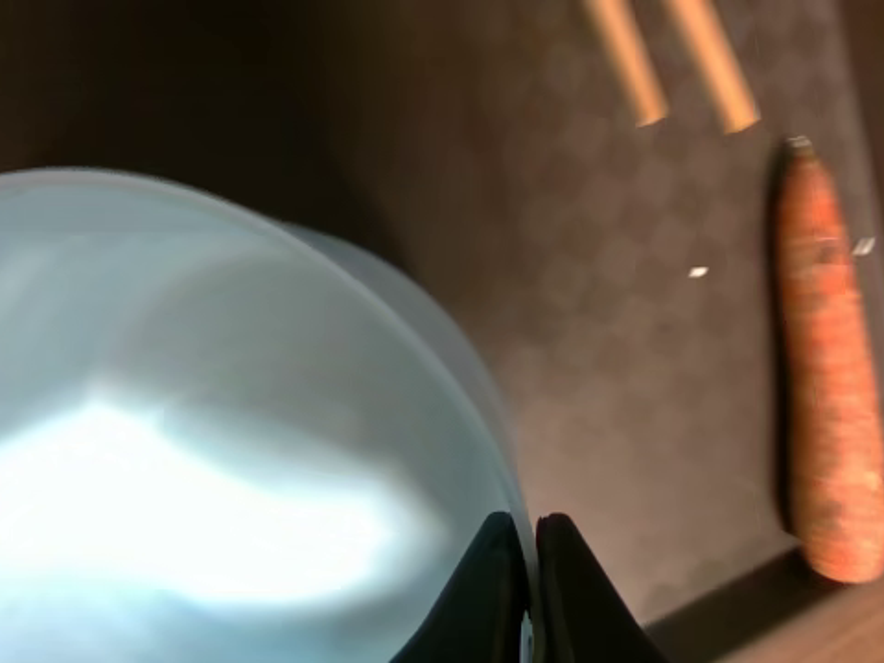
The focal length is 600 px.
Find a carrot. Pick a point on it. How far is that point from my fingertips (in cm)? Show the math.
Where the fingertips would meet: pixel (516, 544), depth ≈ 9.5 cm
Carrot: pixel (842, 496), depth ≈ 17.2 cm
Ahead = object depth - fingertip depth = 17.2 - 9.5 = 7.7 cm
Right of the fingertips ≈ 9.4 cm
Down from the fingertips ≈ 1.4 cm
Total distance = sqrt(ahead^2 + right^2 + down^2) = sqrt(7.7^2 + 9.4^2 + 1.4^2) = 12.2 cm
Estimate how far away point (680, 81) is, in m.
0.166
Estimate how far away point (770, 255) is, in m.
0.181
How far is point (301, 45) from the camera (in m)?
0.137
